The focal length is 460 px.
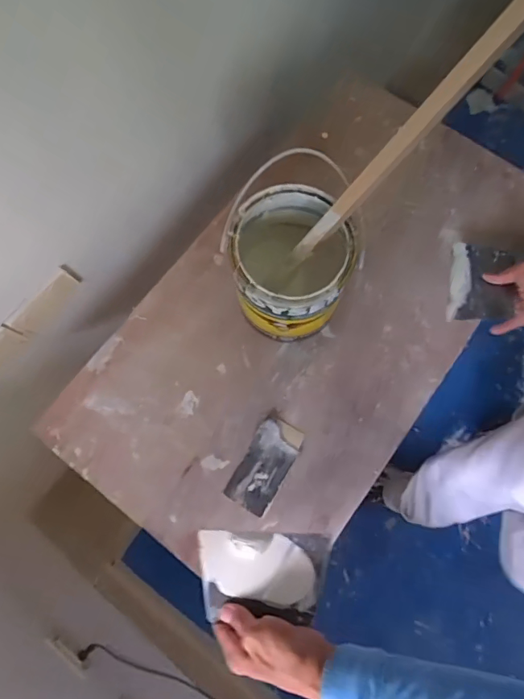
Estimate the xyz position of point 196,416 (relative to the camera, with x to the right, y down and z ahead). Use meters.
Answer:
(-0.101, 0.104, 0.732)

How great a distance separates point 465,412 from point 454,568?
42.1 cm

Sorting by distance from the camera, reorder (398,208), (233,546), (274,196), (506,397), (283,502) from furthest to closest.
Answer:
(506,397) > (398,208) > (283,502) > (274,196) > (233,546)

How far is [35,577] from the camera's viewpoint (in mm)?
1131

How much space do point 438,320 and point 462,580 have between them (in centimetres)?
89.1

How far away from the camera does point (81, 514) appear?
128.6 cm

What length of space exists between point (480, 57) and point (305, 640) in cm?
56.6

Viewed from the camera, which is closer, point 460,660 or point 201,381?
point 201,381

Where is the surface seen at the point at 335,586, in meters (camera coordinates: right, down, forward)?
(0.200, 0.640, 1.281)

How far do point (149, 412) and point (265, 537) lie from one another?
300mm

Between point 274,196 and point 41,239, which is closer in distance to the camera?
point 274,196

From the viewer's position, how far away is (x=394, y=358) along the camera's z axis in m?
0.74

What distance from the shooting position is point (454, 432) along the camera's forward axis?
1.34 m

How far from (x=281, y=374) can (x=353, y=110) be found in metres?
0.51

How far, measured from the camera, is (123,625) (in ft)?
3.90

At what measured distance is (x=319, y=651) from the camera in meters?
0.47

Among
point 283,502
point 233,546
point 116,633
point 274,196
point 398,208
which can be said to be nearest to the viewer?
point 233,546

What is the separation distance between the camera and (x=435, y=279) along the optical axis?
2.524 feet

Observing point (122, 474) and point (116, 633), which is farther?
point (116, 633)

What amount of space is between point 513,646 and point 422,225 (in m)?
1.16

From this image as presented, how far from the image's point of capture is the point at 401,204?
787 millimetres

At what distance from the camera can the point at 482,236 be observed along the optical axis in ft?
2.55

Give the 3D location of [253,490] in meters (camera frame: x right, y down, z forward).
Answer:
(-0.011, 0.209, 0.704)
